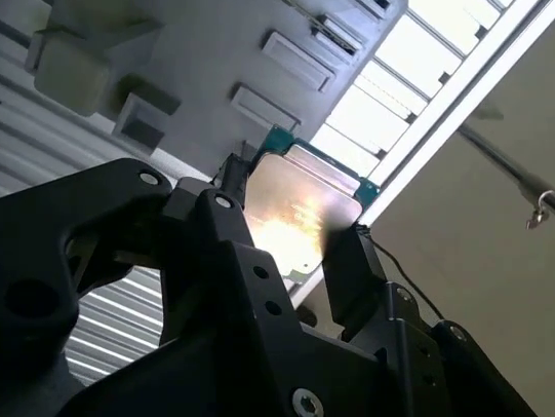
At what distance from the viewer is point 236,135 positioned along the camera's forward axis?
0.35m

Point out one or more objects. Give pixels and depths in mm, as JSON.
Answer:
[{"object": "tray", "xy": [210, 36], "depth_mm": 309}, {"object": "cpu", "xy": [298, 200], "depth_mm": 142}]

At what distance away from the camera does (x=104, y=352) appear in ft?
1.61

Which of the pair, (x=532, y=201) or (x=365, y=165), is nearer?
(x=365, y=165)

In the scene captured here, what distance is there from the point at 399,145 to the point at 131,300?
1.069 feet

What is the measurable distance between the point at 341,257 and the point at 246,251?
0.216 ft

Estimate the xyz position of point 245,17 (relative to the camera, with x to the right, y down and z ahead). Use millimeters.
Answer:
(-23, -141, 303)

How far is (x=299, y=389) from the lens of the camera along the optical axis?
2.45 inches

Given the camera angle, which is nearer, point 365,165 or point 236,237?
point 236,237

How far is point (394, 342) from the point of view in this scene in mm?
90

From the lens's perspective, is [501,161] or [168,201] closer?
[168,201]

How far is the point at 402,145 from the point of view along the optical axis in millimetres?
360

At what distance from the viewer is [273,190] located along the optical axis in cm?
13.9

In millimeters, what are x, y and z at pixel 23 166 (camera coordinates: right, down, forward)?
(-230, -38, 368)

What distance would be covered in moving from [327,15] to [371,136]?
0.347 feet

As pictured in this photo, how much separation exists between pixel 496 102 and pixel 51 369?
1324 millimetres

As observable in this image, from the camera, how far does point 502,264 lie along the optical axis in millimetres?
1433

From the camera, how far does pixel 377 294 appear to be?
122mm
